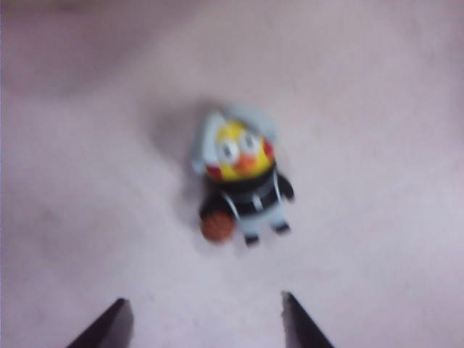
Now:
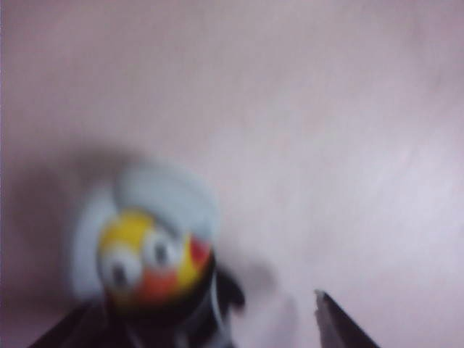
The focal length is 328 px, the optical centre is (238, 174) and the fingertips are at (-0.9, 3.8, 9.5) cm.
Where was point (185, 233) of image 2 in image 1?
[261, 137]
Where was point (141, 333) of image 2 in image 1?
[232, 194]
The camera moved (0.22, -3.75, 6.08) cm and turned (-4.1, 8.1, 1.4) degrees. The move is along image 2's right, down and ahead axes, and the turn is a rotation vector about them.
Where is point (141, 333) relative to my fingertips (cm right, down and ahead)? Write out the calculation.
Match in image 1: (232, 194)
Lens distortion: small
Without the rotation = (232, 194) rotated by (4.1, -8.1, -1.4) degrees = (185, 171)
Parallax in y = 171 - 333 = -162 px
Pixels from centre = 171 - 174 = -3 px
Depth = (focal length * move down - pixels from centre * move ahead) / parallax = (328 * (-3.75) - (-3) * 6.08) / (-162) = (-1230 - (-18.24)) / (-162) = -1211.76 / (-162) = 7.5 cm
Right of the camera = (x - centre x) * depth / focal length = (141 - 238) * 7.5 / 328 = -2.2 cm
Down from the camera = (y - centre y) * depth / focal length = (333 - 174) * 7.5 / 328 = 3.6 cm
From the fingertips = (right, down, depth) - fingertips = (-2.2, 3.6, 7.5) - (-0.9, 3.8, 9.5) = (-1.3, -0.2, -2.0) cm
Would the fingertips close on that exact spot? maybe
